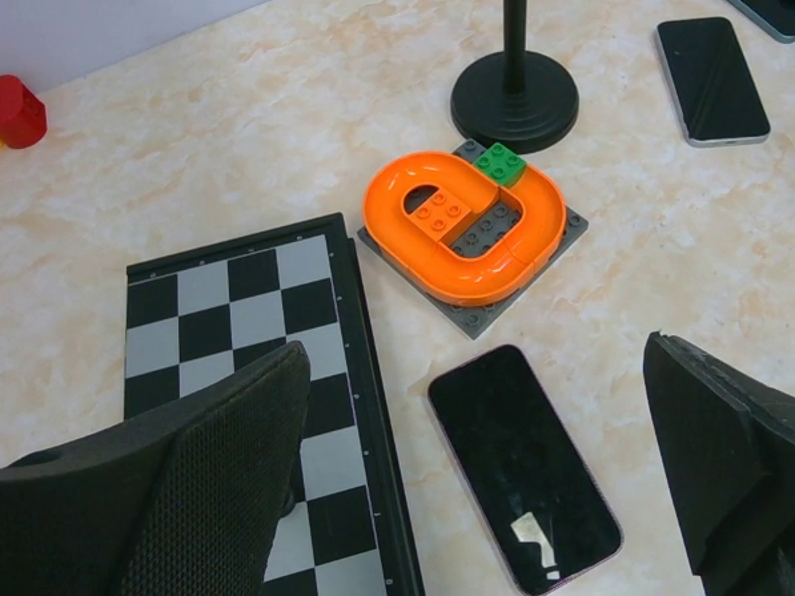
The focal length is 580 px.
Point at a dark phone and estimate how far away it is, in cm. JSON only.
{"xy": [546, 512], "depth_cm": 34.9}
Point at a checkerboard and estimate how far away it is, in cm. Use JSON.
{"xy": [248, 293], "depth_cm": 39.5}
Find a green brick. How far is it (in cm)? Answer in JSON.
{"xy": [500, 162], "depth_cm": 44.8}
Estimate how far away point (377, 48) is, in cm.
55.9
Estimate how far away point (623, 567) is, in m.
0.339
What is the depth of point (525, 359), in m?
0.392
